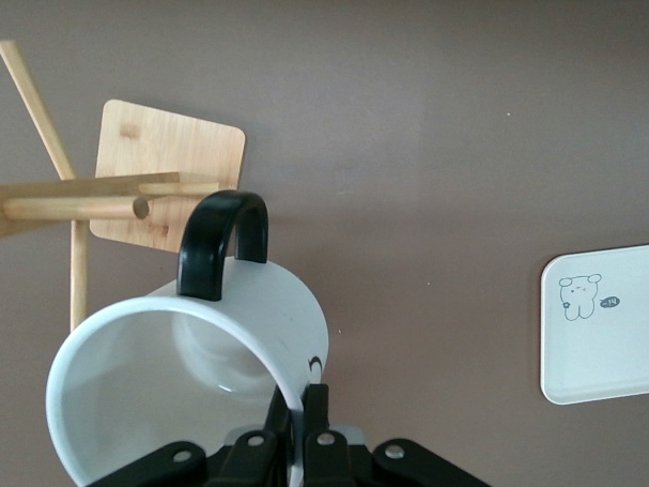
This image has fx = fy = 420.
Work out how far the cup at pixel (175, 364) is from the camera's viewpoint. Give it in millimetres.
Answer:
Around 212 mm
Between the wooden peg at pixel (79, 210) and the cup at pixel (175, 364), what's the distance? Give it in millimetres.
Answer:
Around 88 mm
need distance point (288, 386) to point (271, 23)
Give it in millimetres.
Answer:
Around 448 mm
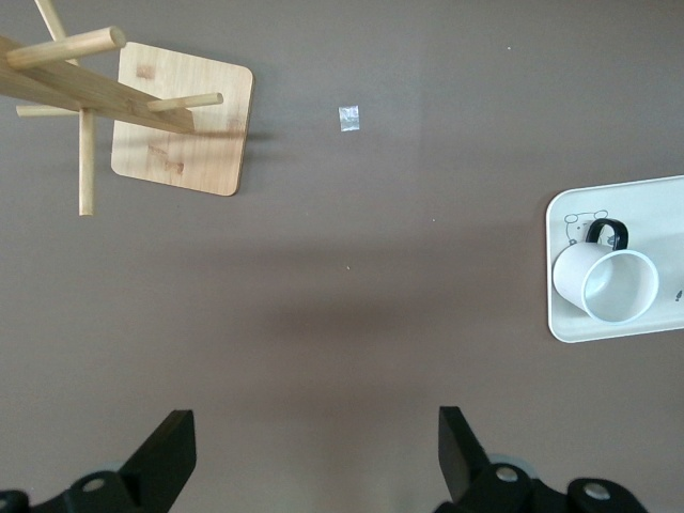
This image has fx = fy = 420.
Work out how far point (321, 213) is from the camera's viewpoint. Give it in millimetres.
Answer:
Around 550 mm
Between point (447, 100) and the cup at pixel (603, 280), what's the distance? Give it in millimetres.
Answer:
Around 334 mm
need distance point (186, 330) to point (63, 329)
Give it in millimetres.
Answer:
Around 172 mm
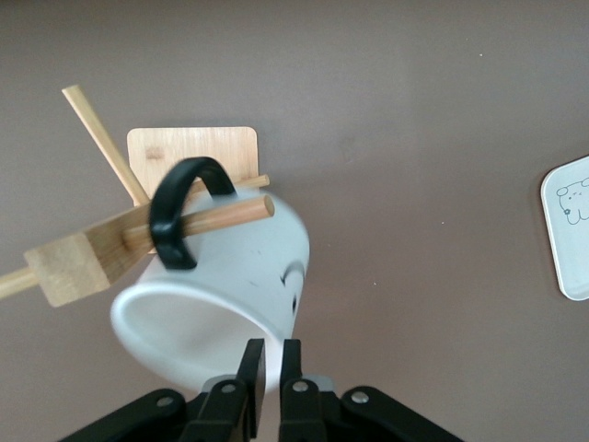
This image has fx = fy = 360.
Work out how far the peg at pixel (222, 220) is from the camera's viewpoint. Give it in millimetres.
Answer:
Around 157 mm
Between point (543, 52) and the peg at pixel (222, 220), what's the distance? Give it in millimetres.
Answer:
Around 548 mm
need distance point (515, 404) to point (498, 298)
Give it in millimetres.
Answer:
Around 196 mm
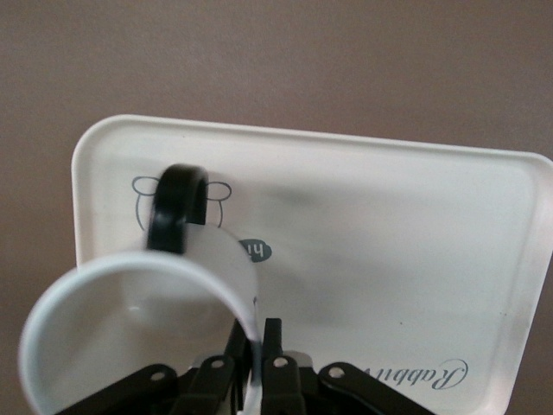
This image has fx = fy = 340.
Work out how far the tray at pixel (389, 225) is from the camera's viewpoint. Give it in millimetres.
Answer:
Around 222 mm
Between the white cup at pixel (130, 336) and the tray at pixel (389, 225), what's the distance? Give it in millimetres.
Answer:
Around 172 mm
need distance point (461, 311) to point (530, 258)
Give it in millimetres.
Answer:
Around 60 mm
